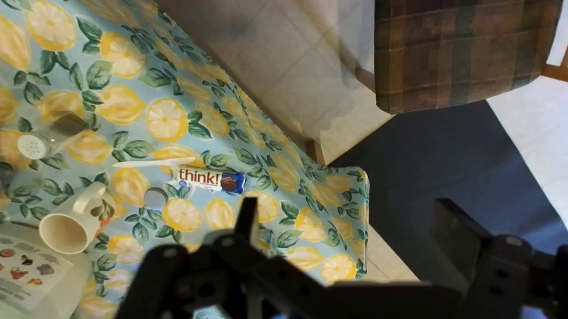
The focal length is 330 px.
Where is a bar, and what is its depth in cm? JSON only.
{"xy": [211, 179], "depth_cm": 59.2}
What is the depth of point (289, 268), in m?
0.098
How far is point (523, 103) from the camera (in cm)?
129.7
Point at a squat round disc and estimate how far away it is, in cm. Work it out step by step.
Position in the image: (155, 198)
Edges: (144, 196), (166, 200)
Apparent size = √((166 − 144)² + (200 − 196)²) = 22 px
Physical size ≈ 4.1 cm
Depth = focal length × physical size ÷ apparent size = 330 × 4.1 ÷ 22 = 61.5 cm
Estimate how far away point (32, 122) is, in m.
0.570
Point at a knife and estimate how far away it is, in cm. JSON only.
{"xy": [153, 162], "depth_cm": 60.1}
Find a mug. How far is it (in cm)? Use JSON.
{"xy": [91, 219], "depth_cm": 54.9}
